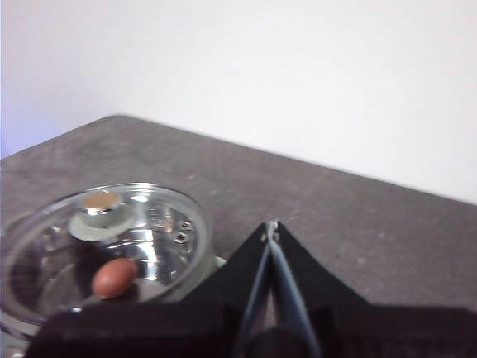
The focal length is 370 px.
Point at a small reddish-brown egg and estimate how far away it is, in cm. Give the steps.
Position in the image: (114, 277)
Edges: (103, 265), (125, 291)
Span in pixels = √((125 − 103)² + (291 − 265)²) = 34 px
Real span ≈ 4.3 cm
Distance from the camera = focal length × real span ÷ span in pixels = 370 × 4.3 ÷ 34 = 46.8 cm
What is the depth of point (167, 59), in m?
0.956
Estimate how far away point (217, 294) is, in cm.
8.2
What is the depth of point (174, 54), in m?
0.940
